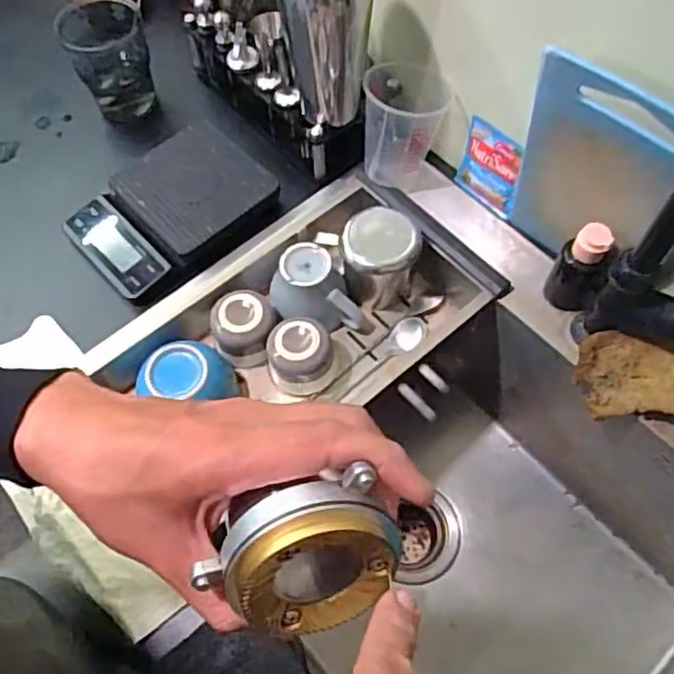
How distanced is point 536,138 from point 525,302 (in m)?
0.159

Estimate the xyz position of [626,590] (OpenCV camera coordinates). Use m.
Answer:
(0.305, 0.268, 0.676)

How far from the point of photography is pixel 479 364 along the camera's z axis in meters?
0.827

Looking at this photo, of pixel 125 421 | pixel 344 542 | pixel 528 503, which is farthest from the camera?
pixel 528 503

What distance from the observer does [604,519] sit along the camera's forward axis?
0.710 metres

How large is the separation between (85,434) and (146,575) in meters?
0.285

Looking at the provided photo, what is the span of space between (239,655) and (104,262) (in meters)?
0.386

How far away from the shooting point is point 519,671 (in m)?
0.658

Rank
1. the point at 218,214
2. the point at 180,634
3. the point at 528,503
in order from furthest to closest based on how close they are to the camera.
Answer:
the point at 528,503 > the point at 218,214 > the point at 180,634

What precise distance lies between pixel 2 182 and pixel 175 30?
0.298m

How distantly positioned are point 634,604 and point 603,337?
0.305 meters

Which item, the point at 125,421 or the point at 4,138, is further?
the point at 4,138

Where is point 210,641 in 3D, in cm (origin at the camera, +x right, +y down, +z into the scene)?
(-9.6, 23.2, 48.8)

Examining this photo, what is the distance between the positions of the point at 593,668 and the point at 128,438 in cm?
58.7

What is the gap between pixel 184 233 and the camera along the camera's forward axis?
640 mm

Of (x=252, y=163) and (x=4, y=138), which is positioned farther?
(x=4, y=138)

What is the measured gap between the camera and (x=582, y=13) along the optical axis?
60.2cm

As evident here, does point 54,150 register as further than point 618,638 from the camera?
Yes

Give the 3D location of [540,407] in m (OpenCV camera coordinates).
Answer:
(0.216, 0.074, 0.678)

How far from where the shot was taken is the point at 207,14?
27.43 inches

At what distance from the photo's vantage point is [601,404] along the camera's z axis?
563mm

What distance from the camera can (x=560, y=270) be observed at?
603mm

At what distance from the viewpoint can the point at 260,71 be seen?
678 millimetres
